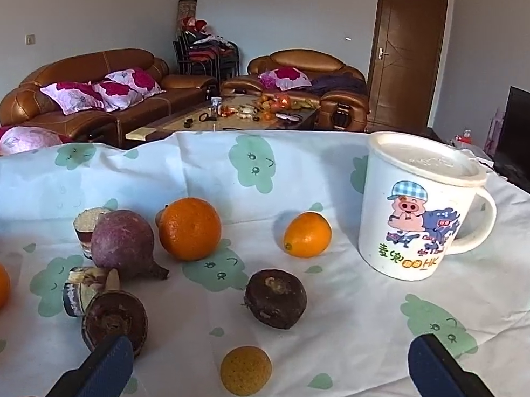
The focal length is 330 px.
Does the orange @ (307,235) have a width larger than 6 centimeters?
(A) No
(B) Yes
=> A
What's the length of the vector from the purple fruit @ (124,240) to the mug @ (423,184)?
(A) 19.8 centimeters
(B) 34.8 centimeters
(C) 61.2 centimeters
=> A
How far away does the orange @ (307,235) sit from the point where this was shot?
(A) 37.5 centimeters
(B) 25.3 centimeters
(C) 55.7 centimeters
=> B
